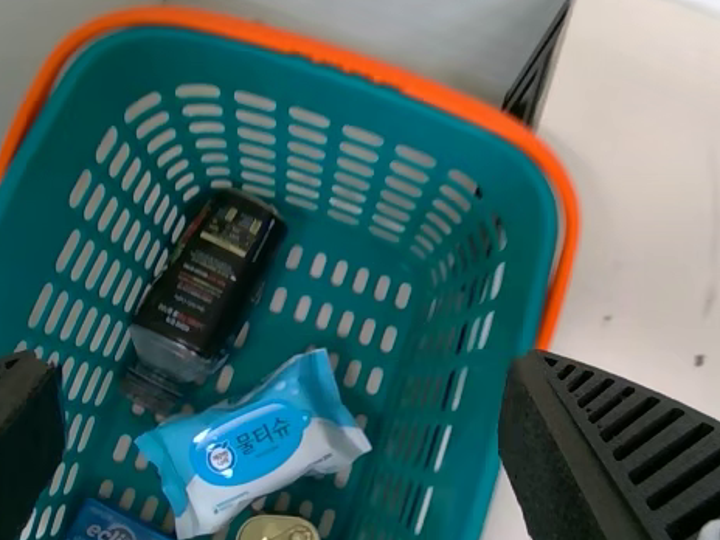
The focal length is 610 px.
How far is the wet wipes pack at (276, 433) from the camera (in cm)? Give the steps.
Actual span ≈ 13.8 cm
Opposite edges: (163, 489), (340, 402)
Span in pixels = √((340 - 163)² + (489 - 402)²) = 197 px
Depth = focal length × actual span / span in pixels = 610 × 13.8 / 197 = 42.7 cm
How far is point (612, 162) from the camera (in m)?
0.367
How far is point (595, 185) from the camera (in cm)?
36.3
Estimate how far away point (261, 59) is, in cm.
32.6
